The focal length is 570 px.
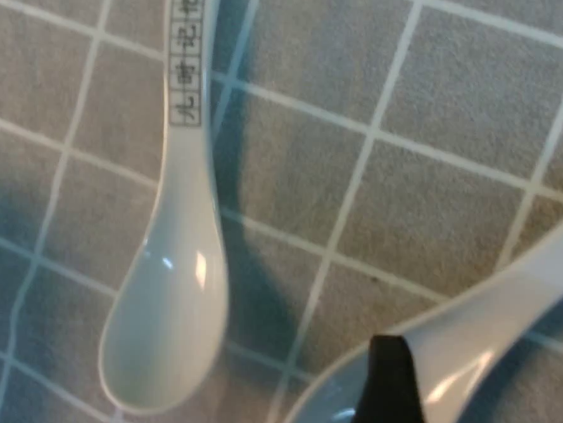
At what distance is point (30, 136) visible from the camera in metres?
0.191

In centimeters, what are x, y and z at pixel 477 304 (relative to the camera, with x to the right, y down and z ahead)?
(5.1, 2.4, 14.7)

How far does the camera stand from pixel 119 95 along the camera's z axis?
7.13 inches

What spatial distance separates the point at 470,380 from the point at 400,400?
0.071 m

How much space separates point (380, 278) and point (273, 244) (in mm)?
33

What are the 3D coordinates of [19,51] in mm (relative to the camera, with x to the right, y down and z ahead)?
(-82, -50, 190)

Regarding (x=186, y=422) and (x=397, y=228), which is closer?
(x=397, y=228)

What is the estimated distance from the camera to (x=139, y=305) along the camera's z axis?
17.2cm

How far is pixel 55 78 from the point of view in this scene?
0.187m

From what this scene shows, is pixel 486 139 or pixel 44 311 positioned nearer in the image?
pixel 486 139

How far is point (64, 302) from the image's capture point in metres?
0.191

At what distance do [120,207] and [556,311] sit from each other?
13.1 centimetres

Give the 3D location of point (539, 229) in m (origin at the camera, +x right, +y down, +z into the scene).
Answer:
(0.069, 0.005, 0.149)

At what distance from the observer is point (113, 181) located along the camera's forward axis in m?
0.184

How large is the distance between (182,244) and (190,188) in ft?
0.054

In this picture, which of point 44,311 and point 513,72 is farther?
point 44,311

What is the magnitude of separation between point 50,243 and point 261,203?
72 mm

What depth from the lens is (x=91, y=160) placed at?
186 mm

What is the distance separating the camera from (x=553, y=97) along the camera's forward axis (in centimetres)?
14.6

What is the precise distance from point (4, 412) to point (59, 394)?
2.3cm

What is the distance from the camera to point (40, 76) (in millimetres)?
189
